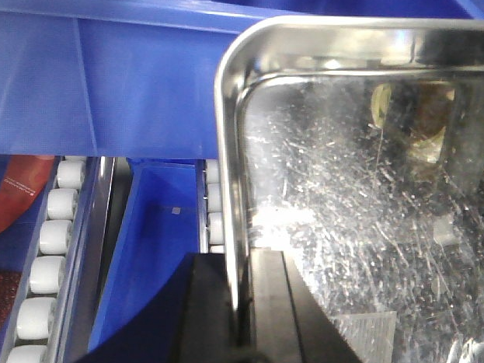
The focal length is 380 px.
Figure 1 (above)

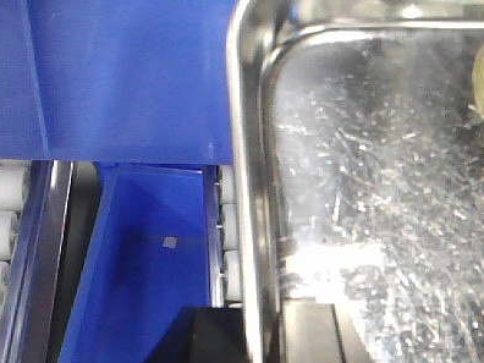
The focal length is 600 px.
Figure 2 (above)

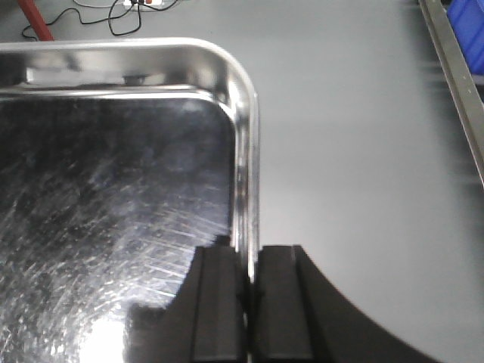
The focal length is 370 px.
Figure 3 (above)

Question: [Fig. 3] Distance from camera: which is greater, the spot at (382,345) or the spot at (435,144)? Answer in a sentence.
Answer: The spot at (435,144) lies farther out.

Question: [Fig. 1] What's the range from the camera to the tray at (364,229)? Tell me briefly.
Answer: Looks like 6.1 inches.

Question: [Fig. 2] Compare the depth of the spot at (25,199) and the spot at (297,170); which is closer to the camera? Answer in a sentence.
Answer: It looks like the spot at (297,170) is nearer.

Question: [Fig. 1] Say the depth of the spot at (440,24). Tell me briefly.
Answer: 6.5 inches from the camera.

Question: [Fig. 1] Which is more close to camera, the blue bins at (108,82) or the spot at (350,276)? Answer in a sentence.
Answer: The nearer one is the spot at (350,276).

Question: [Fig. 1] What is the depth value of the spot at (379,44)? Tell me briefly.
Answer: 6.5 inches or so.

